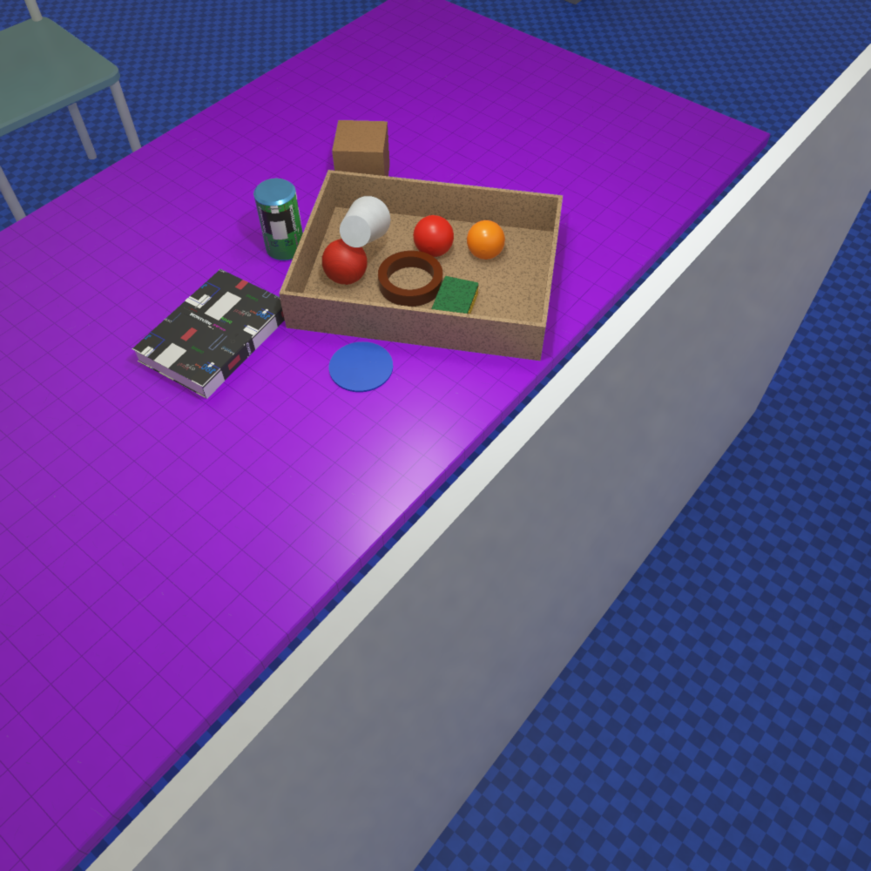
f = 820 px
Q: How far back from the lens is the box near (361, 147)?
A: 1.41m
Q: How far back from the lens is the cup near (365, 221)?
A: 1.25m
Q: How far back from the lens is the coaster near (361, 367)?
A: 1.24m
Q: How far back from the lens is point (531, 806)?
A: 1.56m
Q: How far back from the lens is point (382, 247)?
A: 1.39m
Q: How far back from the lens is point (264, 240)?
A: 1.36m
Q: How far from point (167, 334) is point (391, 106)?
A: 0.71m
Q: ok so point (370, 161) and point (391, 106), which one is further away from the camera in this shot
A: point (391, 106)
